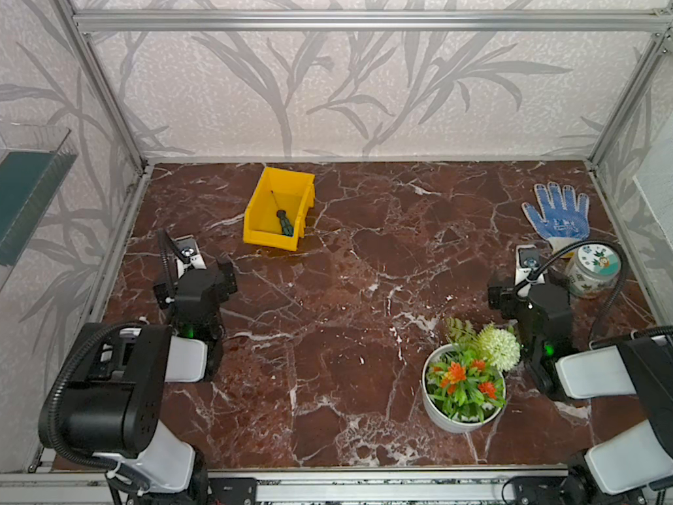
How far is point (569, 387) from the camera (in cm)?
66.8
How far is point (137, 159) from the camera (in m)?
1.24
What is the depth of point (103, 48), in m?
1.02
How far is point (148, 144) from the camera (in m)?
1.23
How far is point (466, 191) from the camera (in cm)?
118.7
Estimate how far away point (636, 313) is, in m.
0.97
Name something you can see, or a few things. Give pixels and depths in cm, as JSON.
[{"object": "green handled screwdriver", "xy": [287, 227], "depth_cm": 106.9}, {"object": "yellow plastic bin", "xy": [276, 190], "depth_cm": 116.9}, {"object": "white pot with flowers", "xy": [463, 380], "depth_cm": 69.0}]
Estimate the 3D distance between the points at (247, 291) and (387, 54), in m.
0.59
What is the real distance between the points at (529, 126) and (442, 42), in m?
0.35
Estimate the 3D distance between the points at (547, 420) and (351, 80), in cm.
78.7
